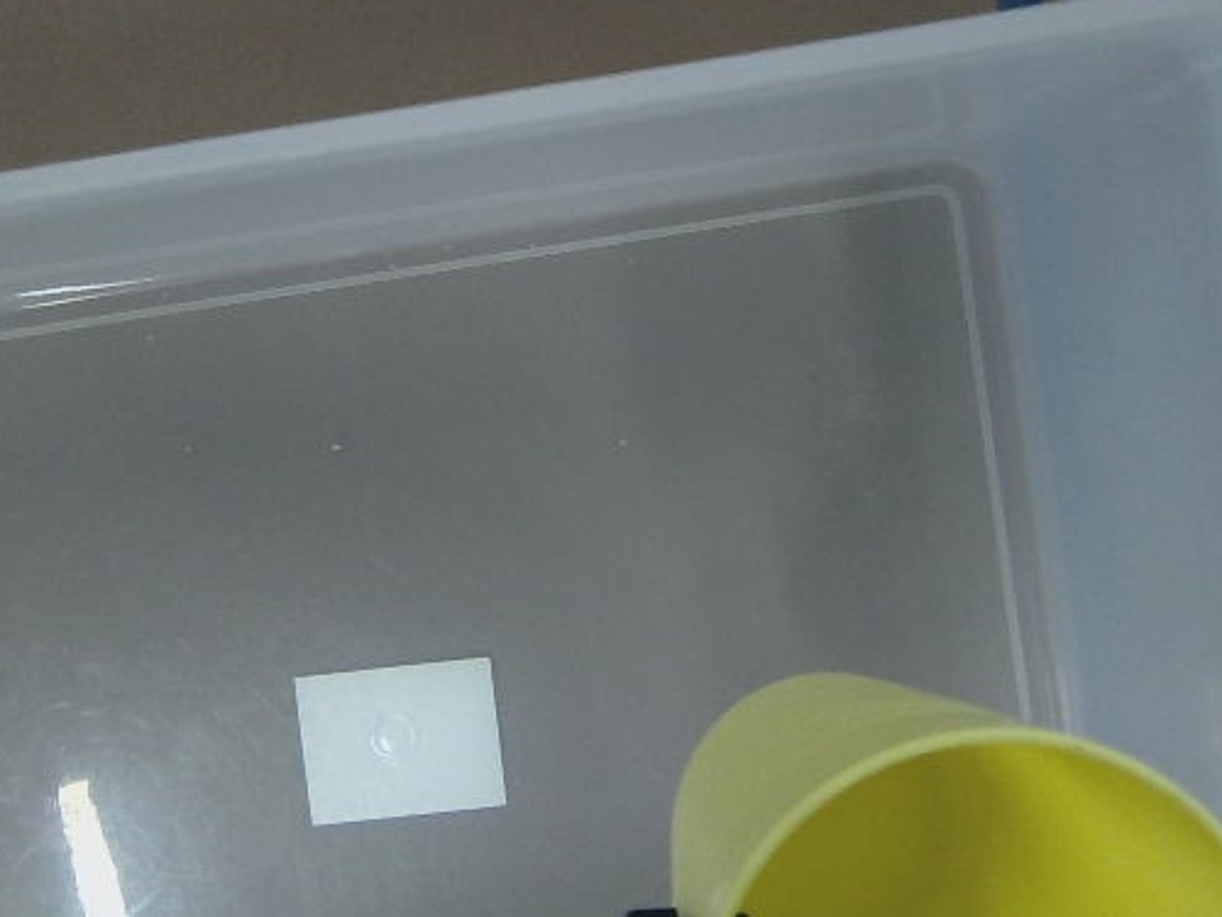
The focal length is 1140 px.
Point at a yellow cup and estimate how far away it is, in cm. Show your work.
Pixel: (834, 786)
Endpoints: (675, 810), (1206, 810)
Size in the image = 1206 - 675 = 531 px
Physical size ≈ 8.8 cm
Depth = focal length * physical size / size in the image = 1140 * 8.8 / 531 = 18.9 cm
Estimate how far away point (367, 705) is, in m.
0.258
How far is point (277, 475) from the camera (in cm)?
25.6
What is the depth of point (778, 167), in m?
0.253
